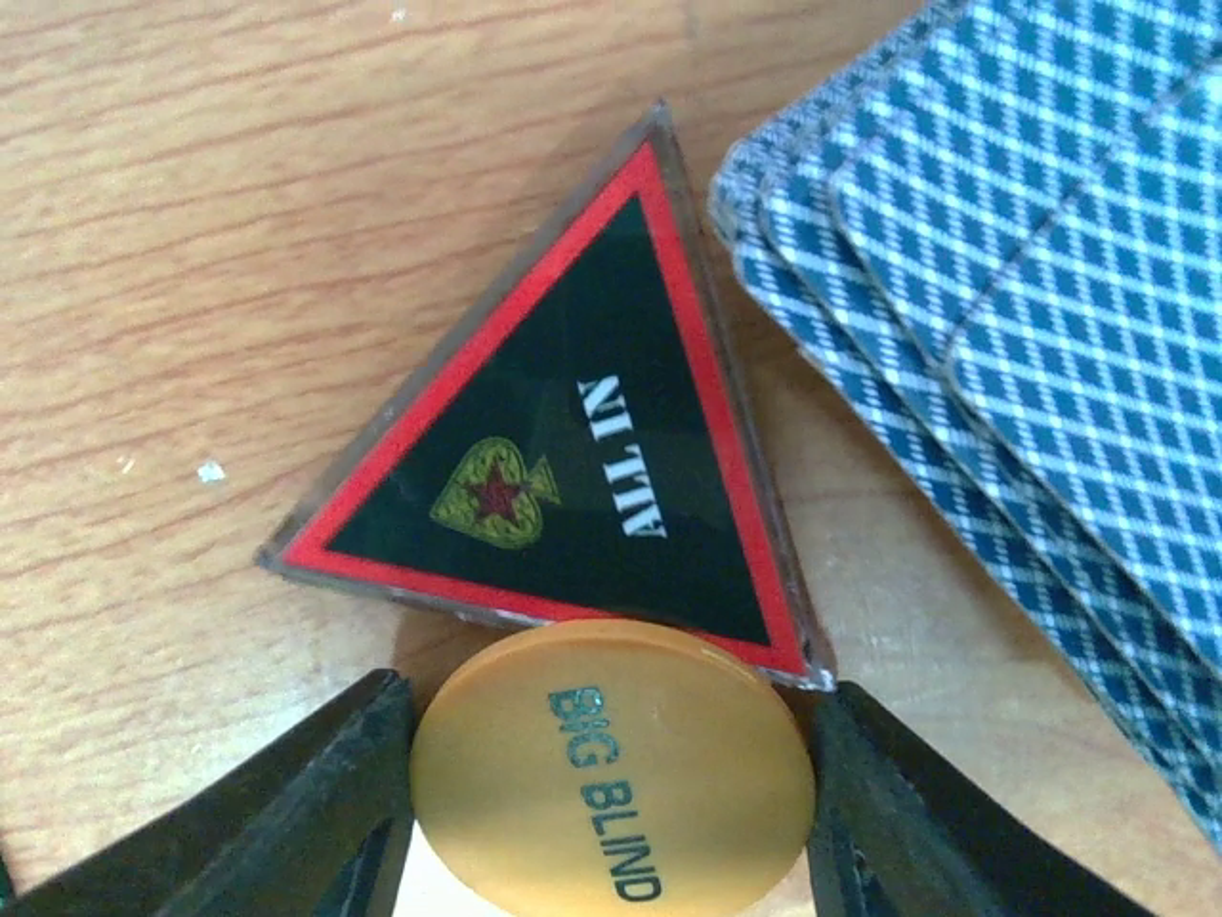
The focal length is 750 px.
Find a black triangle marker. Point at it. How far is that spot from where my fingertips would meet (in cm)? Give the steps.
Where the fingertips would meet: at (621, 709), depth ≈ 9.6 cm
Black triangle marker: at (566, 469), depth ≈ 8.2 cm
Forward = object depth - fingertip depth = 8.2 - 9.6 = -1.4 cm
Right of the fingertips ≈ -0.6 cm
Down from the fingertips ≈ -3.1 cm
Distance = √(forward² + right² + down²) = √((-1.4)² + (-0.6)² + (-3.1)²) = 3.5 cm
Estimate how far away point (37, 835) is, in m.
0.10
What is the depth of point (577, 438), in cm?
8.1
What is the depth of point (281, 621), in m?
0.10
